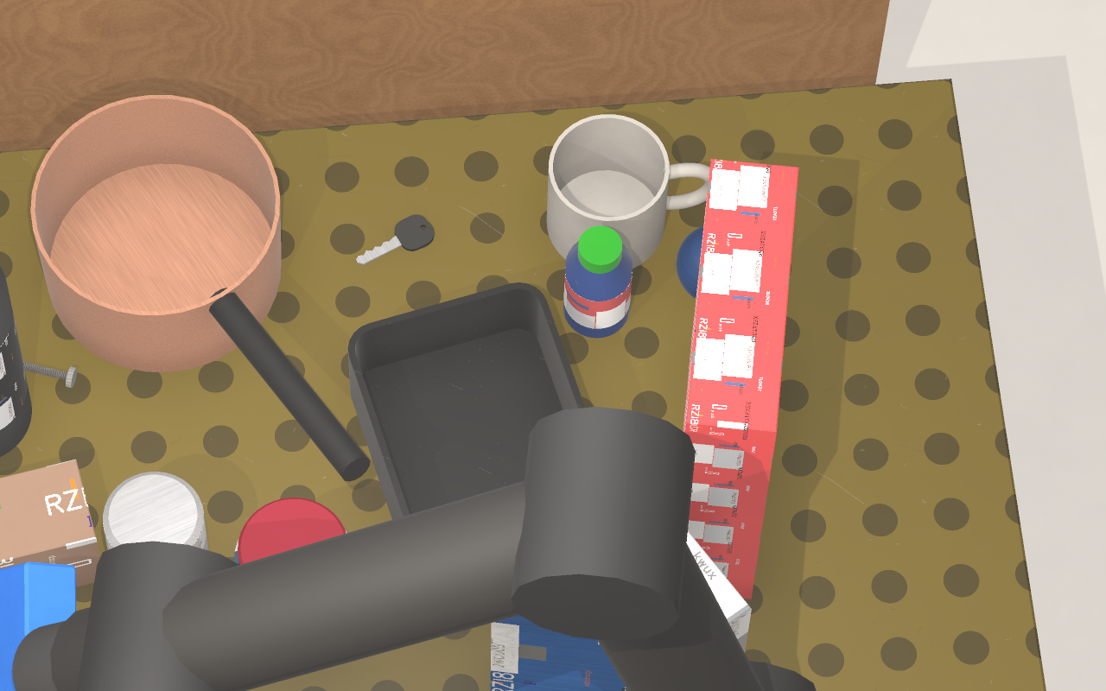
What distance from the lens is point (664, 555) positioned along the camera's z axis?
249.9 centimetres

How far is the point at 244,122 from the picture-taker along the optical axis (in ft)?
12.025

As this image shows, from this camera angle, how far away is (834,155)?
320.0 cm

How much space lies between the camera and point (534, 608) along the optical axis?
99.48 inches

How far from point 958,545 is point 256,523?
48.8 centimetres

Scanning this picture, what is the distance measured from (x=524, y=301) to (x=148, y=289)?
0.878 ft

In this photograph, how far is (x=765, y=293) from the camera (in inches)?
112.00

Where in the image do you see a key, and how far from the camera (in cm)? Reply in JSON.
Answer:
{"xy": [403, 237], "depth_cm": 316.2}

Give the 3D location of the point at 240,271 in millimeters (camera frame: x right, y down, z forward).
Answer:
(-219, -52, 3147)

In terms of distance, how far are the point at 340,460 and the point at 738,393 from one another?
296 millimetres

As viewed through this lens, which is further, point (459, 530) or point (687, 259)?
point (687, 259)

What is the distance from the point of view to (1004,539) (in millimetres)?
3073

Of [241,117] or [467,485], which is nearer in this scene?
[467,485]

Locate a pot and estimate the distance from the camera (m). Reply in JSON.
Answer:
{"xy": [172, 248], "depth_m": 3.154}

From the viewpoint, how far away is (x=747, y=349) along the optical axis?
2.827m

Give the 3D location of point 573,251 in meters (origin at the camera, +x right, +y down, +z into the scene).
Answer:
(0.014, -0.064, 3.078)

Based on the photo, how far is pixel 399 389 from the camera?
3.110 meters

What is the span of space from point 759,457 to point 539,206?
15.84 inches

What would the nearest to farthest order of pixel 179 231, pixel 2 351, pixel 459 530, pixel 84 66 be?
pixel 459 530 → pixel 2 351 → pixel 179 231 → pixel 84 66
